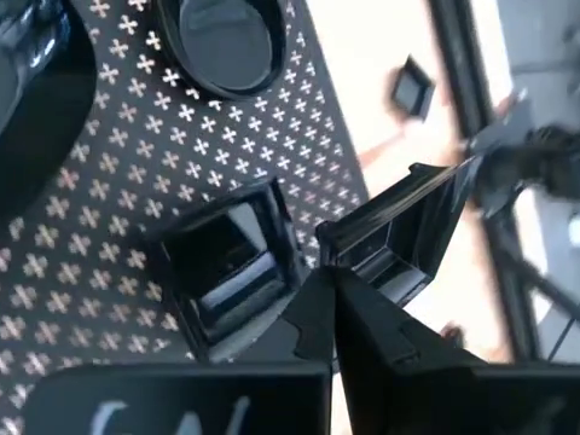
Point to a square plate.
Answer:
[399,230]

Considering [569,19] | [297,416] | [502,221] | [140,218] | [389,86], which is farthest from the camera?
[569,19]

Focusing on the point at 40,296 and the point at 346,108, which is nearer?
the point at 40,296

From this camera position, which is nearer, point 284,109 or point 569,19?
point 284,109

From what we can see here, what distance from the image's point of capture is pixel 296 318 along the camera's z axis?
7.4 centimetres

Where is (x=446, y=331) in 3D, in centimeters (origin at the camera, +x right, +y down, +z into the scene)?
(22.2, 16.2, 54.7)

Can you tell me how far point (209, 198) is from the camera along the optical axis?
0.602 feet

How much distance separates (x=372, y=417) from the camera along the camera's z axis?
6.8cm

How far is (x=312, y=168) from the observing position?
21.9cm

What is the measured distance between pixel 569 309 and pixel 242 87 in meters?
0.615

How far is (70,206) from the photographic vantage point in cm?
14.9

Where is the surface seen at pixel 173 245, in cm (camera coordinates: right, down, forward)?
(-4.6, 1.1, 15.5)

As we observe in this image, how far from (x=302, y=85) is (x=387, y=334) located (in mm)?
174

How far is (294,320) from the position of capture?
0.240 feet

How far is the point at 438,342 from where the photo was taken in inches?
2.51

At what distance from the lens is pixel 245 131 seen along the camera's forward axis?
0.194m

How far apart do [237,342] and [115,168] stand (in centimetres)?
9.1

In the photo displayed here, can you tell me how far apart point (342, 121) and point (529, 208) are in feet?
1.908
